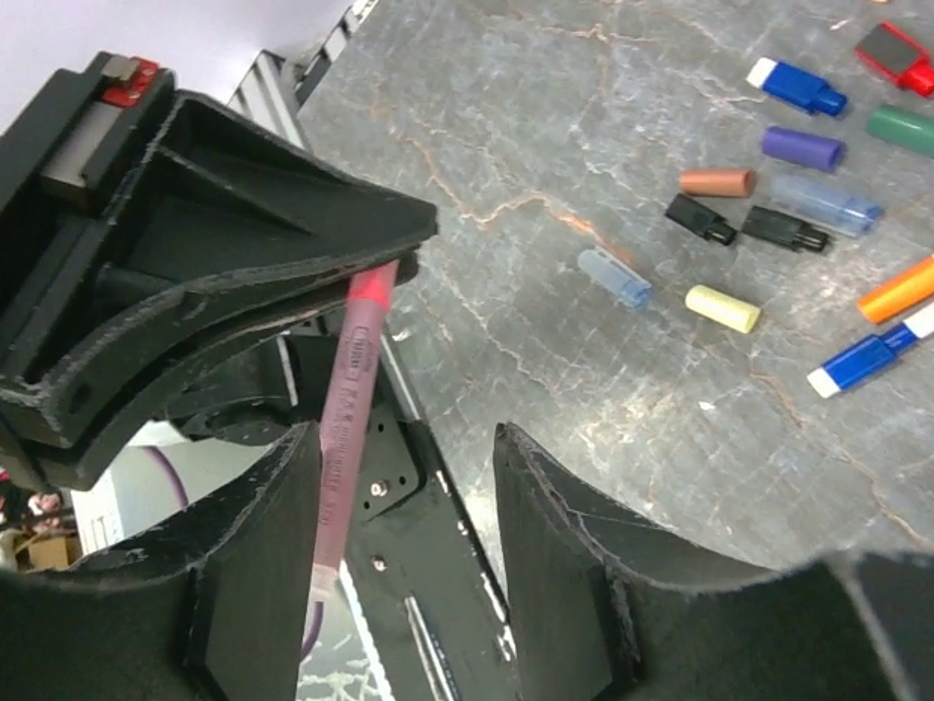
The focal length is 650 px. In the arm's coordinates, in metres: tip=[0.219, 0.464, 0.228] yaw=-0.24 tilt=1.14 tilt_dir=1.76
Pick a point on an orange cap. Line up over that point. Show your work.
Orange cap: at (925, 278)
Where the gripper would land: (711, 427)
Gap right in the picture ~ 0.085 m
Gap up in the picture ~ 0.058 m
Picture right, in the arm's axes = (cos(yaw), sin(yaw)) = (cos(-0.24), sin(-0.24)) = (0.971, -0.238)
Picture up, in the arm's axes = (-sin(yaw), cos(yaw)) = (0.238, 0.971)
Move = gap right * picture right + gap up * picture up = 0.085 * (0.971, -0.238) + 0.058 * (0.238, 0.971) = (0.096, 0.036) m
Goal = tip + move = (0.219, 0.464) + (0.096, 0.036) = (0.315, 0.500) m
Distance to move = sqrt(0.096**2 + 0.036**2) = 0.103 m
Lined up to begin with (within 0.02 m)? 0.103 >= 0.02, so no
